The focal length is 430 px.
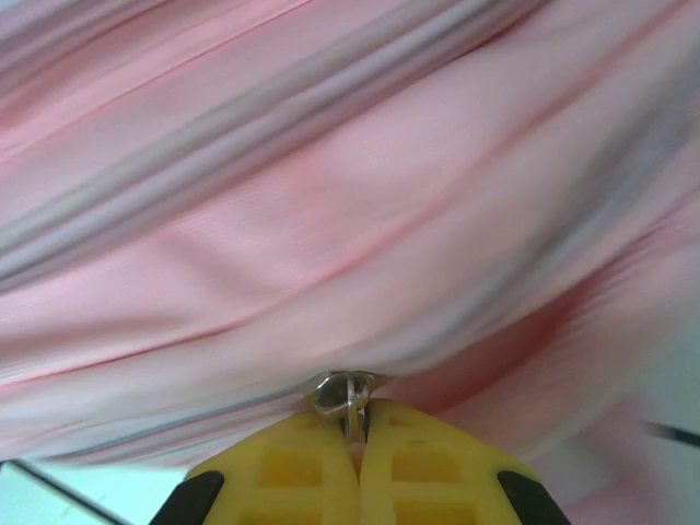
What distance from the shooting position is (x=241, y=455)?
0.069 meters

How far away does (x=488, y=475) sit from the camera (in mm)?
61

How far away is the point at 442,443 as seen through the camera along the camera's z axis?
0.071m

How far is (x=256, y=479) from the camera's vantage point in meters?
0.063

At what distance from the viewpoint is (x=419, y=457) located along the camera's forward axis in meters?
0.070

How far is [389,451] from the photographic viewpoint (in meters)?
0.070

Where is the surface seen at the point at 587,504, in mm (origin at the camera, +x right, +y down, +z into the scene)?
(70, 70, 125)

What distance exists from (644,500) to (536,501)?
10.0 centimetres

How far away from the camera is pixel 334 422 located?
0.266 ft

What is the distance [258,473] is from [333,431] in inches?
0.64

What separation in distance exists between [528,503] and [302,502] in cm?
2.9

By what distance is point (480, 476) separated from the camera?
2.40 inches

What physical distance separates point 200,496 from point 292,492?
0.012m

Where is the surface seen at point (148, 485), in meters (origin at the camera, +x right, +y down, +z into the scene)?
(-0.083, 0.090, 0.176)

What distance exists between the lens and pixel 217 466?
0.066m

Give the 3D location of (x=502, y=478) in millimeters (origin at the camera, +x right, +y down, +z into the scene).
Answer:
(22, 30, 60)

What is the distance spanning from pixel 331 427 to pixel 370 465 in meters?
0.015
